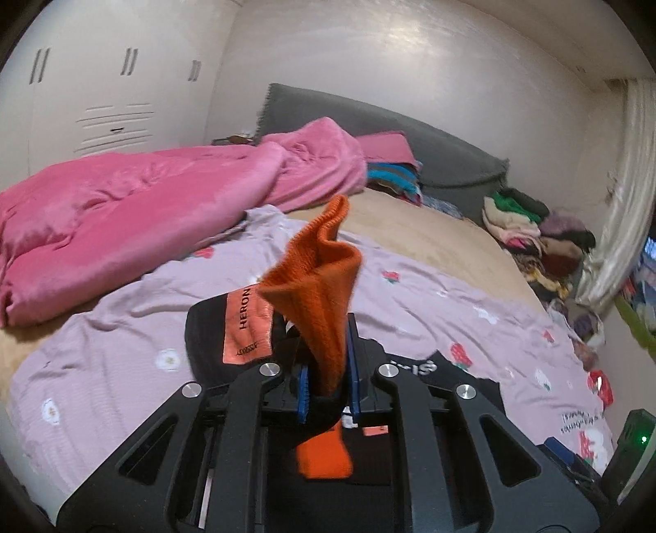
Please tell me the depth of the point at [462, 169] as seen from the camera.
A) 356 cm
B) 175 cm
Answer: B)
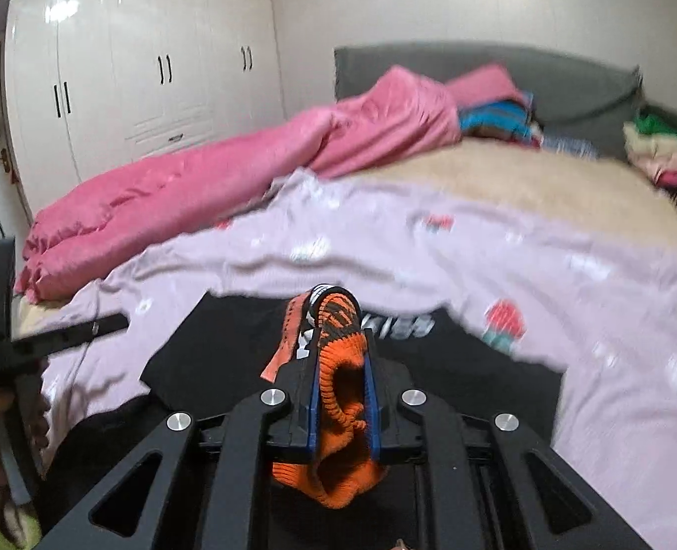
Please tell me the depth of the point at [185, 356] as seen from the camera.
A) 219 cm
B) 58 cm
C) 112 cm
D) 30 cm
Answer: D)
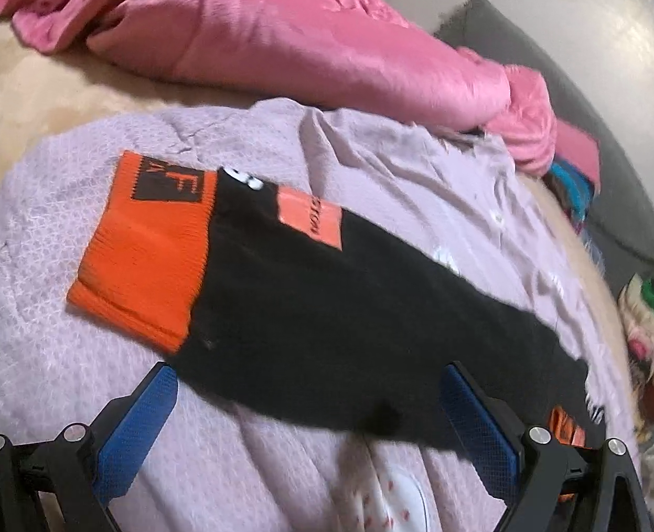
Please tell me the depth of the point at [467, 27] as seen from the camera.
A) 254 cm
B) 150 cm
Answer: B)
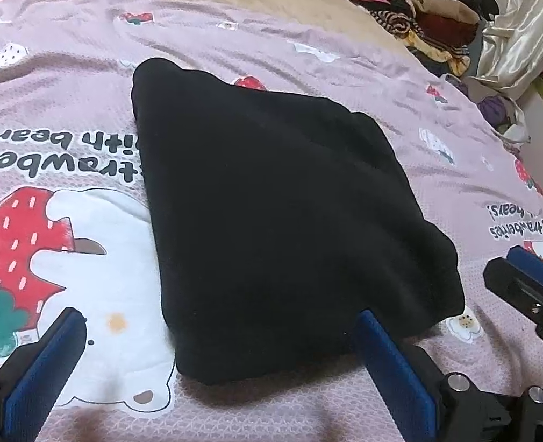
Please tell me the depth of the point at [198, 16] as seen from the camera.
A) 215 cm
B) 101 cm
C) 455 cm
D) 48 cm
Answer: D)
